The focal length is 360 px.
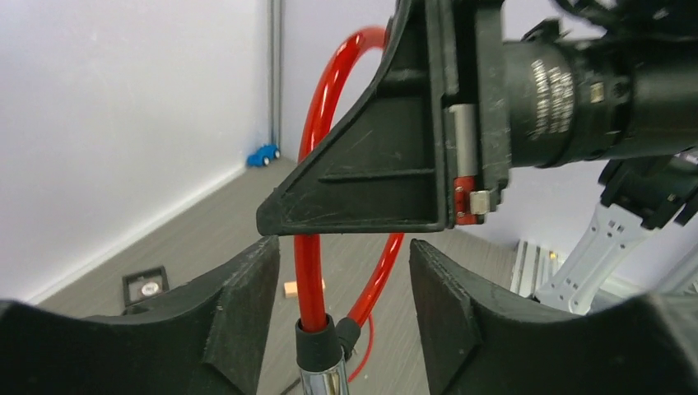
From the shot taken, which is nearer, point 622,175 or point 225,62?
point 622,175

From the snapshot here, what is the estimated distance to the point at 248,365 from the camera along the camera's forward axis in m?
0.101

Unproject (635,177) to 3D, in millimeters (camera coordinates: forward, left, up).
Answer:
(388, -317, 23)

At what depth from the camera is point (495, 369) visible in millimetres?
61

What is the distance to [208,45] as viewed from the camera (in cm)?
73.5

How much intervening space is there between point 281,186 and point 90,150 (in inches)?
24.14

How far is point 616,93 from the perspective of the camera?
0.469ft

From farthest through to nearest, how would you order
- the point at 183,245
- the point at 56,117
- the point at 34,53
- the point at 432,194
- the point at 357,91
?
the point at 357,91, the point at 183,245, the point at 56,117, the point at 34,53, the point at 432,194

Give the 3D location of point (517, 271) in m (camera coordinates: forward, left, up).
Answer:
(0.780, -0.371, -0.160)

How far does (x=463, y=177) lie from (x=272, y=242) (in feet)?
0.257

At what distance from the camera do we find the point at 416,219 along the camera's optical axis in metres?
0.149

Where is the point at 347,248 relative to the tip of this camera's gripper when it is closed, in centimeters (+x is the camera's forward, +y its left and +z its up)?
(62.5, 0.0, -9.1)

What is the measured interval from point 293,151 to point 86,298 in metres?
0.624

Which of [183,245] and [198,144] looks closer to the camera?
[183,245]

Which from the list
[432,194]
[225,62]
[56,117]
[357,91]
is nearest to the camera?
[432,194]

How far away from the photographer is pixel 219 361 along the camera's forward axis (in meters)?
0.079

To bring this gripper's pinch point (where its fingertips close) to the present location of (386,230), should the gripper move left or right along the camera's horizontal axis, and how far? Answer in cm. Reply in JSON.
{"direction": "right", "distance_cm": 1.9}

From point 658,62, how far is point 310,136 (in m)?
0.146

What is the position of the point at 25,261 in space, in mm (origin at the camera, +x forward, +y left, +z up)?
(572, 526, -102)

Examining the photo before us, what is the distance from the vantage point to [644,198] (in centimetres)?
39.1

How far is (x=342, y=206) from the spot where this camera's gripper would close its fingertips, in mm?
15

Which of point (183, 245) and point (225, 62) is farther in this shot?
point (225, 62)

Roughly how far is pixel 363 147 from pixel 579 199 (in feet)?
2.509

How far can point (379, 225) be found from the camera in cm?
14.7

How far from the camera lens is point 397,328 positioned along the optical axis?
0.634m

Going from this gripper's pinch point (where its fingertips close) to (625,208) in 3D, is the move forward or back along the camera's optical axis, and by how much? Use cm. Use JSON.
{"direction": "forward", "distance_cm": 26.0}

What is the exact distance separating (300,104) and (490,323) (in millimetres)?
960
